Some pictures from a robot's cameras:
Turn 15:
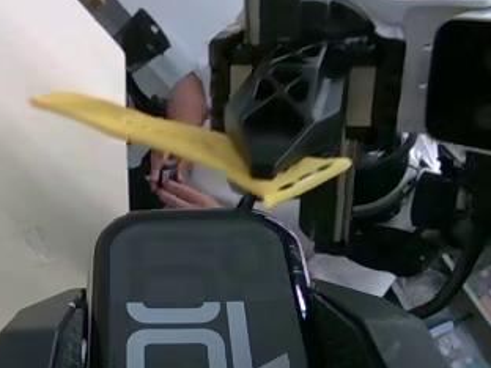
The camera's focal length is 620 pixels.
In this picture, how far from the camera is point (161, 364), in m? 0.085
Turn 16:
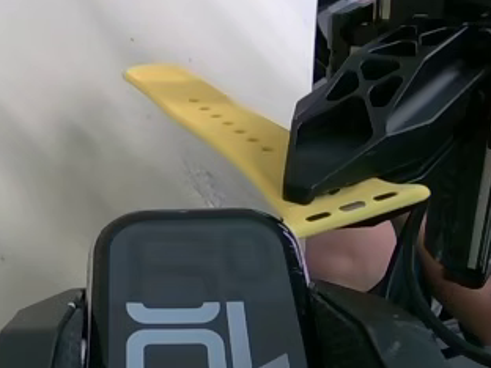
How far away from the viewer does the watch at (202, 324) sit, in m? 0.090
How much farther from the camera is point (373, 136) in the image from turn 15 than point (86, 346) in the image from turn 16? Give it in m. 0.128
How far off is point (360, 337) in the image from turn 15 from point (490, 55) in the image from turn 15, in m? 0.143
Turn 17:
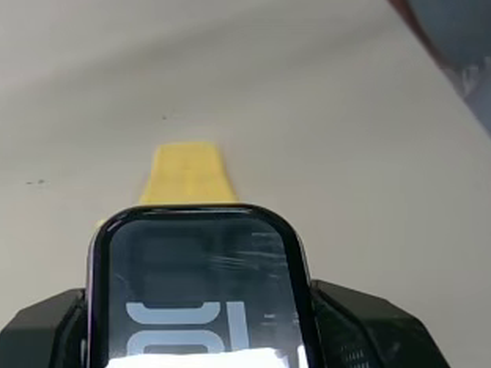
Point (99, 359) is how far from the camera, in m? 0.082
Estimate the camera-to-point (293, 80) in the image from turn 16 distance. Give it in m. 0.356
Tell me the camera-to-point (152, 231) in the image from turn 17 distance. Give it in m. 0.099
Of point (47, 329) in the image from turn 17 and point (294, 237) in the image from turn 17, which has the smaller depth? point (47, 329) in the image from turn 17
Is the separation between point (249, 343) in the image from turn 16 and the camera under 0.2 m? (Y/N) Y
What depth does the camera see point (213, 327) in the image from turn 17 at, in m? 0.087
